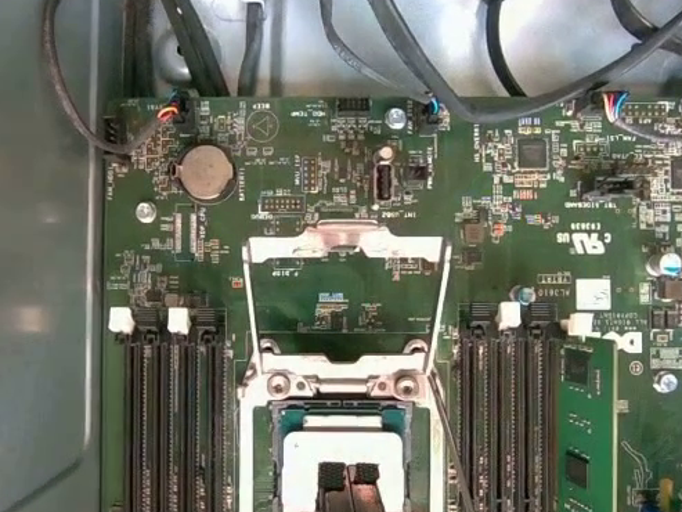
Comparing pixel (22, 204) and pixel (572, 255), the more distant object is pixel (572, 255).
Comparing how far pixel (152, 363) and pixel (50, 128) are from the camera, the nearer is pixel (50, 128).
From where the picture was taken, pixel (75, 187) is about one hundred eighty-eight millimetres away.
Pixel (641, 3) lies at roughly two hundred thirty millimetres from the camera.
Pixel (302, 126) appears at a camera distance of two hundred ten millimetres.
